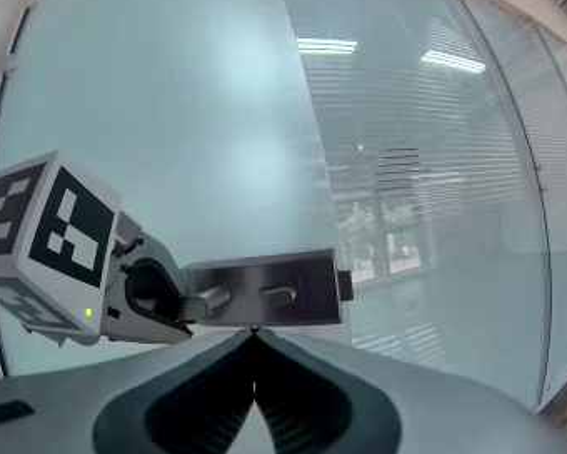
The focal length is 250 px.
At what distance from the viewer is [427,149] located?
0.72 meters

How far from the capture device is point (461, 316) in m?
0.72

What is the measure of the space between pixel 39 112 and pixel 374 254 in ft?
2.79

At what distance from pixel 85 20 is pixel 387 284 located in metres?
0.97

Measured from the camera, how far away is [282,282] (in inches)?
9.48

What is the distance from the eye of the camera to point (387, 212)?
0.67 m

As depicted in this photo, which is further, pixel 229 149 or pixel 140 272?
pixel 229 149

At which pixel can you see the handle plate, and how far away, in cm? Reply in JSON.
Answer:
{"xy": [267, 284], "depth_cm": 24.4}

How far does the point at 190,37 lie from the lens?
281 mm

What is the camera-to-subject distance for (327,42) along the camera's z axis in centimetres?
66.9

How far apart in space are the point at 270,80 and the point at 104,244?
24.4 cm

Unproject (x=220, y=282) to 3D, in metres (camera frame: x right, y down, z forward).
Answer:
(-0.064, 0.059, 0.255)

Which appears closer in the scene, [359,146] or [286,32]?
[286,32]

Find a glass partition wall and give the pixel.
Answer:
(459, 194)

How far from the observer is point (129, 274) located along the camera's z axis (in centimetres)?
18.3

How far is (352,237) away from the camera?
2.103 feet

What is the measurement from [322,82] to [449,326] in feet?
2.71

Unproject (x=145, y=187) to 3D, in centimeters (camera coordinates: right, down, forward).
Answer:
(-17.7, -4.9, 29.3)

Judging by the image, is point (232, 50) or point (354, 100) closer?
point (232, 50)
